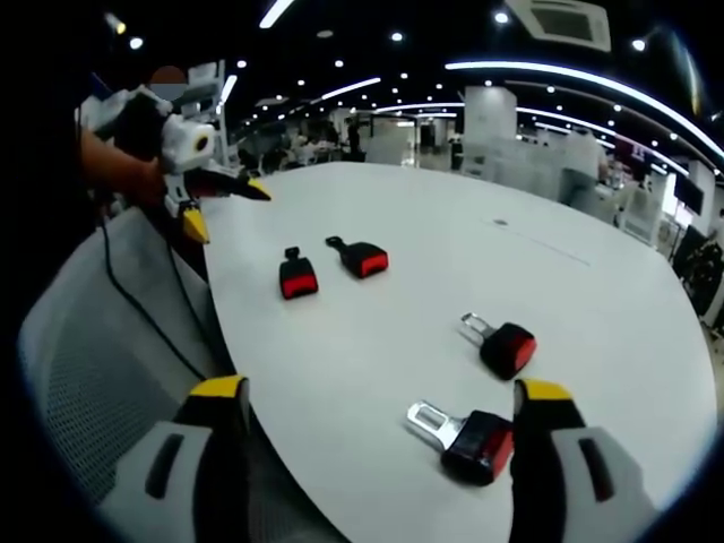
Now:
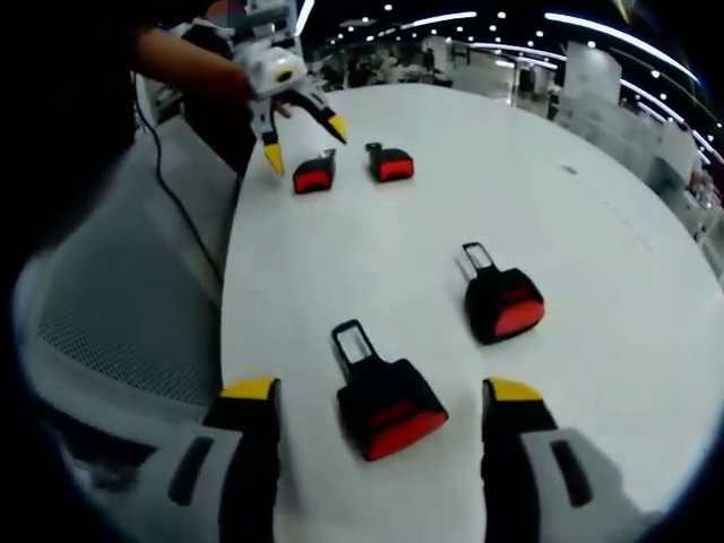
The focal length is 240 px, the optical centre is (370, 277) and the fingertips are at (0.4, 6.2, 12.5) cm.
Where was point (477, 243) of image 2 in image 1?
[470, 314]
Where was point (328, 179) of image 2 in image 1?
[314, 282]
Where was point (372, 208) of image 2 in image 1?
[365, 302]
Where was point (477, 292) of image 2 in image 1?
[491, 348]
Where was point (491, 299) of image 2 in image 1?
[502, 349]
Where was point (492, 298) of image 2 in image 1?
[502, 348]
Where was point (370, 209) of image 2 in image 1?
[363, 304]
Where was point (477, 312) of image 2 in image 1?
[496, 361]
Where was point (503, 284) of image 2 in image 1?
[505, 336]
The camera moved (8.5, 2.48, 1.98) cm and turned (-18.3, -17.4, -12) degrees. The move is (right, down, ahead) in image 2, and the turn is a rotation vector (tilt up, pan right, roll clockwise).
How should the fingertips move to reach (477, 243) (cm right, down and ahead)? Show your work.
In image 1: (470, 314)
Lens distortion: small
With the camera's turn undone = (470, 314) rotated by (18.3, 17.4, 12) degrees = (565, 269)
Shift in x = 565 - 477 = 88 px
Pixels from centre = 565 - 370 = 195 px
Depth = (focal length × move right - pixels from centre × move ahead) / shift = (240 × 8.5 - 195 × 1.98) / 88 = (2040 - 386.1) / 88 = 1653.9 / 88 = 18.8 cm
Right of the camera ≈ 9.2 cm
Down from the camera ≈ -2.9 cm
Offset = (right, down, depth) - fingertips = (9.2, -2.9, 18.8) - (0.4, 6.2, 12.5) = (8.8, -9.1, 6.3) cm
Between the fingers? no
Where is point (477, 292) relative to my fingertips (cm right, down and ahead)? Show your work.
In image 1: (491, 348)
Lens distortion: too large to triangulate
Estimated depth ≈ 14.9 cm
Right of the camera ≈ 7.2 cm
Down from the camera ≈ 1.0 cm
Offset = (right, down, depth) - fingertips = (7.2, 1.0, 14.9) - (0.4, 6.2, 12.5) = (6.8, -5.2, 2.4) cm
Between the fingers? no
